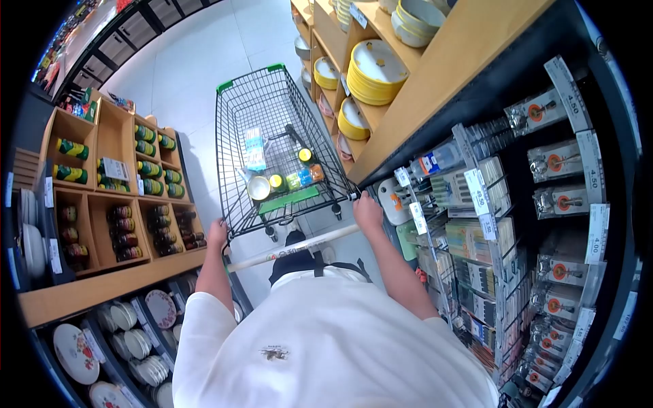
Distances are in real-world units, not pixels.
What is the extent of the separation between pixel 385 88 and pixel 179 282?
48.34 inches

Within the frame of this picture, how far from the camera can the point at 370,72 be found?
1.909ft

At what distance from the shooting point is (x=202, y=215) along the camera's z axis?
1.473 metres

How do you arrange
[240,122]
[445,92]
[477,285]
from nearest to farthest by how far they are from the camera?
[445,92], [477,285], [240,122]

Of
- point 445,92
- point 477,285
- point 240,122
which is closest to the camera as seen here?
point 445,92

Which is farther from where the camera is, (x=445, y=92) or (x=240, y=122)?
(x=240, y=122)

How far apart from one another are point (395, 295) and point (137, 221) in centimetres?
122.5

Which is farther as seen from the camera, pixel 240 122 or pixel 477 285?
pixel 240 122

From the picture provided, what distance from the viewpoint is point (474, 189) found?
36.8 cm

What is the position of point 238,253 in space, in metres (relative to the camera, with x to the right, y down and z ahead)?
(-0.678, 0.350, 1.466)

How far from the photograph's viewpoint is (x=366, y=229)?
1.873 ft

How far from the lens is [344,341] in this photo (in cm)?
24.7

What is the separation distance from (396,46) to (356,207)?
465 millimetres

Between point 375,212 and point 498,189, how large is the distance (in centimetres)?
35.4

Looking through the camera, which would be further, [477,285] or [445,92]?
[477,285]

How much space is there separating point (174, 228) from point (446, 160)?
1.514m

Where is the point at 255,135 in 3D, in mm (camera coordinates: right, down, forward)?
(-402, -398, 1063)

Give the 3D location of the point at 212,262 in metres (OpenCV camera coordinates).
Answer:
(-0.298, 0.142, 0.467)

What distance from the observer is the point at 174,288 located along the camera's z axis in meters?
0.775

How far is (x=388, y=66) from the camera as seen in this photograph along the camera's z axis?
0.582m

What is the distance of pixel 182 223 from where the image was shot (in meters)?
1.342

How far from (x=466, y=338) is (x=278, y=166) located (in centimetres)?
147.8

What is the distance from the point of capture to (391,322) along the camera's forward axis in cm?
31.3
